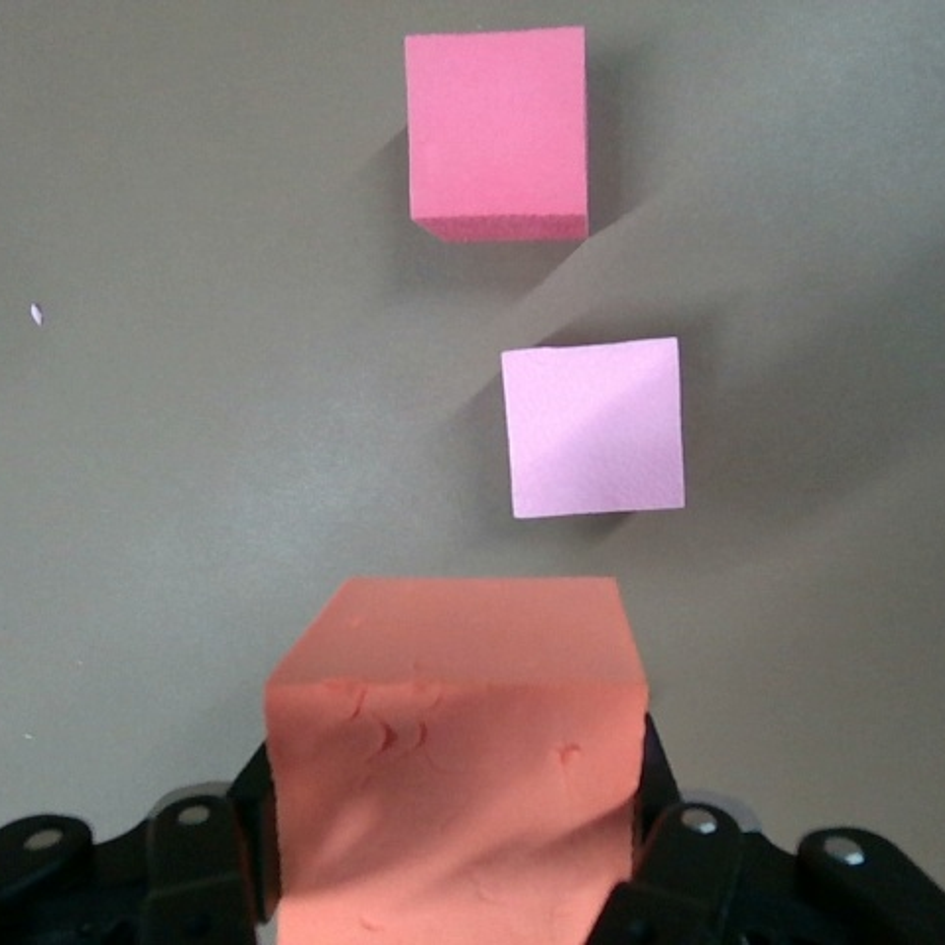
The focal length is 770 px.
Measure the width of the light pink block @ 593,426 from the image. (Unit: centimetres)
6.1 centimetres

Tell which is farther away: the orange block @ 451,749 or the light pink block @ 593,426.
the light pink block

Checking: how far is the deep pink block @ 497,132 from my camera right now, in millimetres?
253 millimetres

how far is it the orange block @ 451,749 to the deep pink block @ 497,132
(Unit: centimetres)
20.6 centimetres

